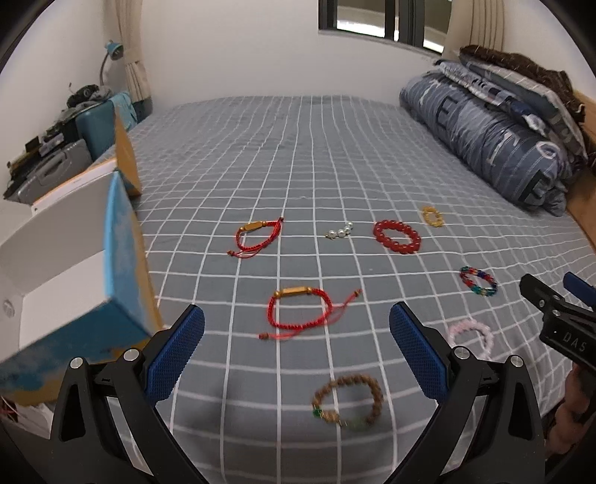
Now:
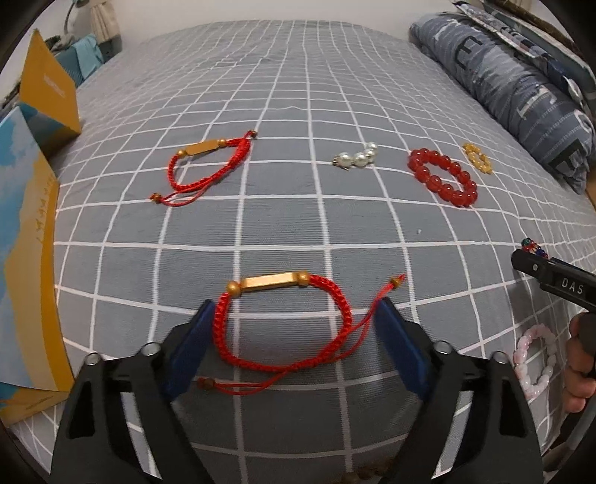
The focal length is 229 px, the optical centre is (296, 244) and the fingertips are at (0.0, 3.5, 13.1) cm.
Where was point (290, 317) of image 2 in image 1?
[303, 307]
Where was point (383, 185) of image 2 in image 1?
[353, 247]
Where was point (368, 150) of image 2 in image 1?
[346, 227]
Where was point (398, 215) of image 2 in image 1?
[359, 262]
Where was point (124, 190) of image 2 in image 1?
[206, 246]
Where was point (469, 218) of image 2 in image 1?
[410, 260]
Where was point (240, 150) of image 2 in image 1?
[275, 229]
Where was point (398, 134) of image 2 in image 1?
[370, 211]
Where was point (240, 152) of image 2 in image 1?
[276, 230]
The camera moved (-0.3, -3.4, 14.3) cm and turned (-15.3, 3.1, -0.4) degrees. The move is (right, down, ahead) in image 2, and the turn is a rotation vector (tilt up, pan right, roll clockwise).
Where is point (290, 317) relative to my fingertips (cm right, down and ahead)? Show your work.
Match in image 1: (303, 307)
Lens distortion: small
Without the rotation = (303, 307) rotated by (15.3, -3.1, 0.4) degrees = (290, 244)
Disparity in y = 244 - 317 = -73 px
Pixels from centre = 244 - 244 = 0 px
Depth = (focal length · move down - pixels from centre · move ahead) / disparity = (229 · (-3.4) - 0 · 14.3) / (-73) = (-778.6 - 0) / (-73) = -778.6 / (-73) = 10.7 cm
Right of the camera = (x - centre x) · depth / focal length = (290 - 296) · 10.7 / 229 = -0.3 cm
Down from the camera = (y - centre y) · depth / focal length = (317 - 244) · 10.7 / 229 = 3.4 cm
Offset = (right, down, depth) - fingertips = (-0.3, 3.4, 10.7) - (0.0, 3.5, 13.1) = (-0.3, -0.1, -2.4) cm
Between the fingers? yes
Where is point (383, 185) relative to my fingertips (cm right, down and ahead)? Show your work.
Match in image 1: (353, 247)
Lens distortion: too large to triangulate
Depth by eye ≈ 16.0 cm
Right of the camera ≈ 6.6 cm
Down from the camera ≈ -4.4 cm
Offset = (right, down, depth) - fingertips = (6.6, -4.4, 16.0) - (0.0, 3.5, 13.1) = (6.6, -7.9, 2.9) cm
Between the fingers? no
